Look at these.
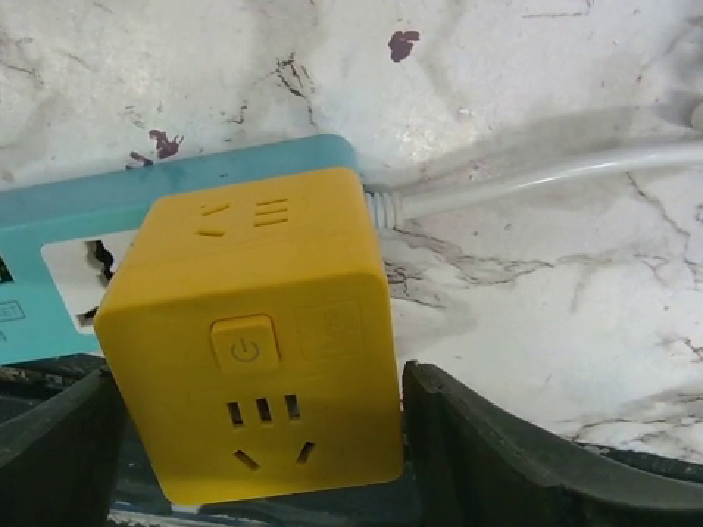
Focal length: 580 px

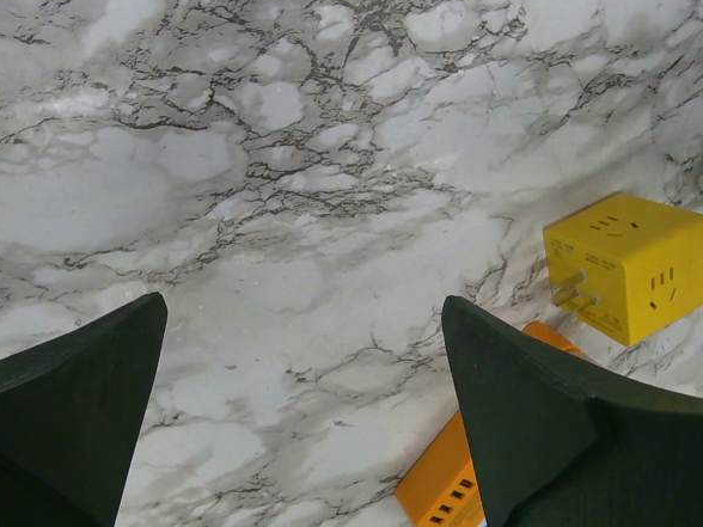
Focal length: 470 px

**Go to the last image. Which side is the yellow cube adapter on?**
right

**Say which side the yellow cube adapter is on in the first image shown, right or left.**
left

